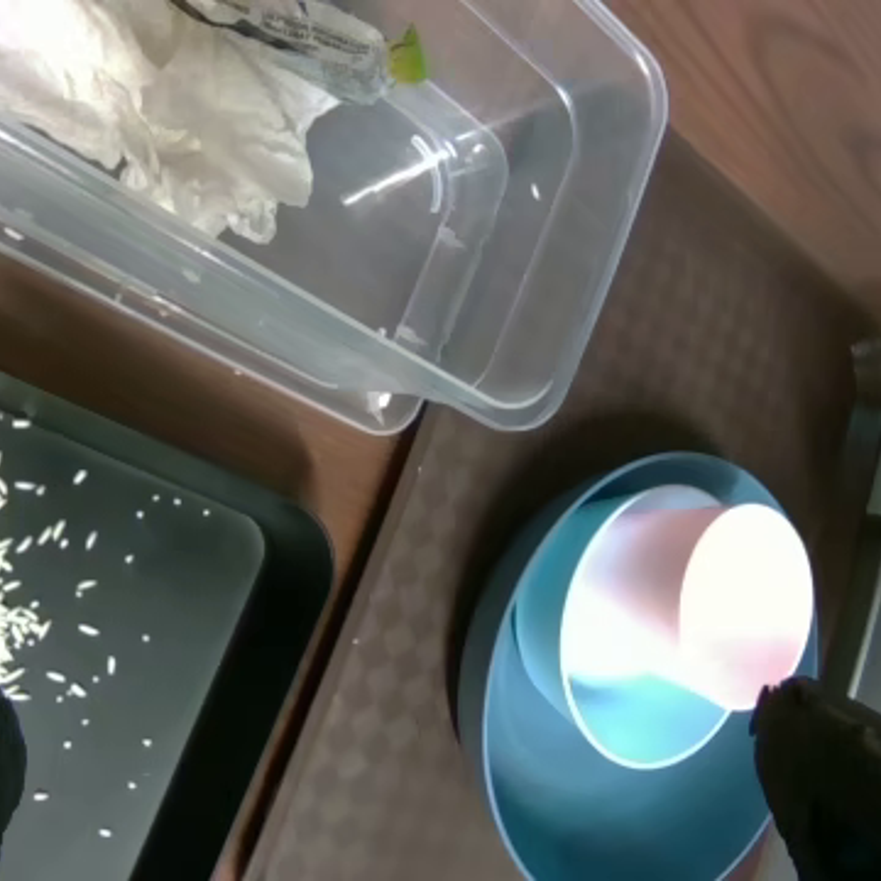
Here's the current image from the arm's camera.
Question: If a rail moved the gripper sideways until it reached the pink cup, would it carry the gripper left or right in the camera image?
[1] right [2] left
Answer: 1

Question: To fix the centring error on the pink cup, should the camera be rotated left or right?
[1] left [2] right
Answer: 2

